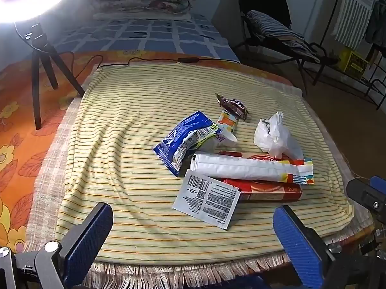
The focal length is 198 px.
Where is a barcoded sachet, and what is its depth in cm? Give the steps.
Position in the image: (206, 201)
Endpoints: (179, 189), (234, 210)
Size in pixels = sqrt((234 - 179)^2 + (210 - 189)^2) = 59 px
True size: about 7.9 cm
Distance = focal length * true size / size in pixels = 198 * 7.9 / 59 = 26.5 cm
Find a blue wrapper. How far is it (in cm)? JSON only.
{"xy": [180, 140], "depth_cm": 27.8}
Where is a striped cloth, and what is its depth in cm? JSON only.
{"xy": [126, 127], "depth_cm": 32.6}
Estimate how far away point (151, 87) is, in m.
0.42
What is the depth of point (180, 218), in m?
0.24
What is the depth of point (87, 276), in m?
0.18
